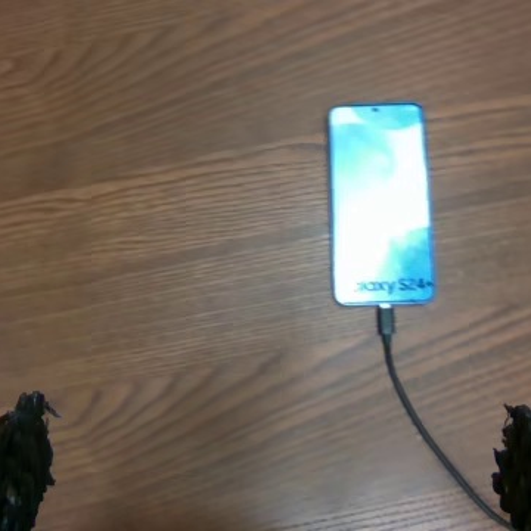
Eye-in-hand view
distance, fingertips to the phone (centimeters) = 29.9
